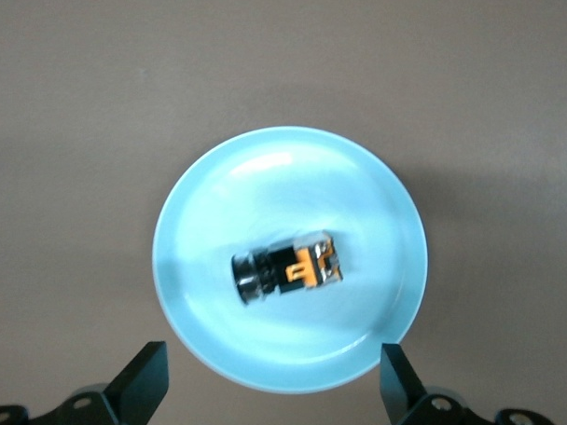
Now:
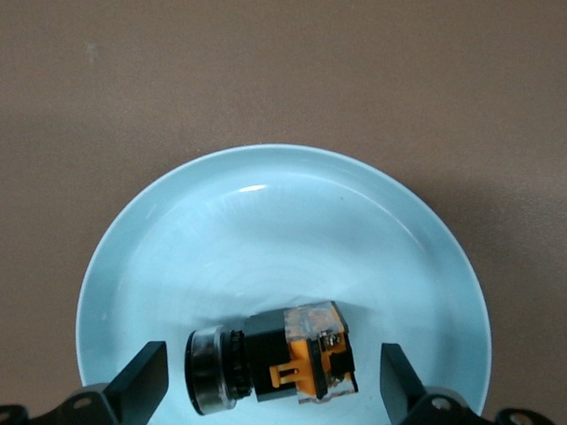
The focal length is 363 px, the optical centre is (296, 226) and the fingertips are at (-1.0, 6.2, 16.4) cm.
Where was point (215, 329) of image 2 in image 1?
[248, 252]
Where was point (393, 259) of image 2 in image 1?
[364, 202]
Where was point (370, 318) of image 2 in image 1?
[350, 239]
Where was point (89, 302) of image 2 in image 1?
[161, 240]
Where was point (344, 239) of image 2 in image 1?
[331, 190]
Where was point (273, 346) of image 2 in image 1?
[287, 257]
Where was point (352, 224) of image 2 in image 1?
[336, 180]
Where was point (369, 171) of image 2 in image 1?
[349, 144]
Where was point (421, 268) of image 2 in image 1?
[382, 207]
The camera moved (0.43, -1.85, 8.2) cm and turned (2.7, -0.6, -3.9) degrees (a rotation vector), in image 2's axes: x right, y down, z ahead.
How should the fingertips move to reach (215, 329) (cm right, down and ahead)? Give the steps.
In image 1: (248, 252)
Lens distortion: small
Without the rotation = (248, 252) rotated by (-2.7, 0.6, 3.9) degrees = (249, 266)
Disparity in y = 266 − 329 = -63 px
Pixels from centre = 266 − 226 = 40 px
Depth = (focal length × move down − pixels from centre × move ahead) ÷ disparity = (363 × (-1.85) − 40 × 8.2) ÷ (-63) = (-671.55 − 328) ÷ (-63) = -999.55 ÷ (-63) = 15.9 cm
Right of the camera = (x − centre x) × depth ÷ focal length = (215 − 296) × 15.9 ÷ 363 = -3.5 cm
Down from the camera = (y − centre y) × depth ÷ focal length = (329 − 226) × 15.9 ÷ 363 = 4.5 cm
From the fingertips = (right, down, depth) − fingertips = (-3.5, 4.5, 15.9) − (-1.0, 6.2, 16.4) = (-2.5, -1.7, -0.5) cm
Would the fingertips close on that exact spot? maybe
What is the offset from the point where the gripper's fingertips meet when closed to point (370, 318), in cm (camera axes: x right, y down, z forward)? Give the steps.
In image 1: (350, 239)
Lens distortion: small
Without the rotation = (350, 239) rotated by (-2.7, 0.6, 3.9) degrees = (352, 260)
Disparity in y = 260 − 318 = -58 px
Pixels from centre = 260 − 226 = 34 px
Depth = (focal length × move down − pixels from centre × move ahead) ÷ disparity = (363 × (-1.85) − 34 × 8.2) ÷ (-58) = (-671.55 − 278.8) ÷ (-58) = -950.35 ÷ (-58) = 16.4 cm
Right of the camera = (x − centre x) × depth ÷ focal length = (370 − 296) × 16.4 ÷ 363 = 3.3 cm
Down from the camera = (y − centre y) × depth ÷ focal length = (318 − 226) × 16.4 ÷ 363 = 4.2 cm
From the fingertips = (right, down, depth) − fingertips = (3.3, 4.2, 16.4) − (-1.0, 6.2, 16.4) = (4.3, -2.0, 0.0) cm
Would the fingertips close on that exact spot? no
